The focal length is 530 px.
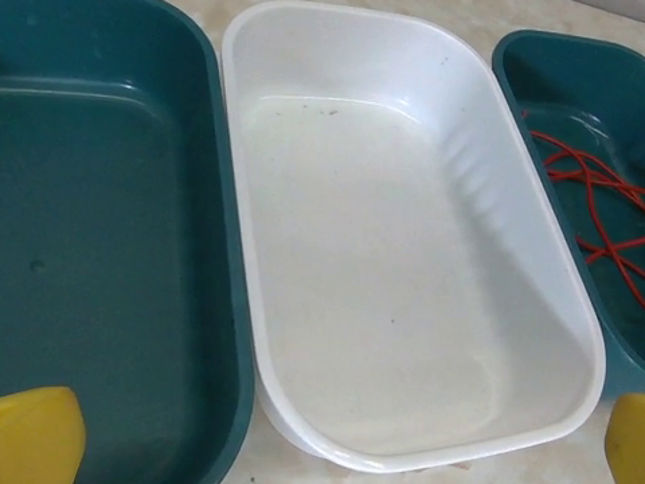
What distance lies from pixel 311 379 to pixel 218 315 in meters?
0.066

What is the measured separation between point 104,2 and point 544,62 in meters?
0.289

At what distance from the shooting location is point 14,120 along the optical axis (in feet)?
0.911

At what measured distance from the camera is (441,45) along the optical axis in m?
0.322

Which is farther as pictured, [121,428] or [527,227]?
[527,227]

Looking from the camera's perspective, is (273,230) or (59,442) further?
(273,230)

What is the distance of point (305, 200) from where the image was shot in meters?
0.308

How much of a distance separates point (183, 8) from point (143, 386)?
0.253 metres

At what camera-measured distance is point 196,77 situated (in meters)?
0.264

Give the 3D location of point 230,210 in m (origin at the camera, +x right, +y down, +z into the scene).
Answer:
(-0.038, -0.013, 0.218)

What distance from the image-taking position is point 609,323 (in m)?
0.247

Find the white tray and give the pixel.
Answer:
(243,140)

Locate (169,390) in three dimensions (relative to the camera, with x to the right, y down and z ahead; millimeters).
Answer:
(-68, 66, 239)

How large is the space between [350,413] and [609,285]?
20.3cm

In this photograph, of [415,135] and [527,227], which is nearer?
[527,227]

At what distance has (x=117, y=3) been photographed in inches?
10.23

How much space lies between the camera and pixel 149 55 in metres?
0.281

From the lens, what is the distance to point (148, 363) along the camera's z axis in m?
0.242
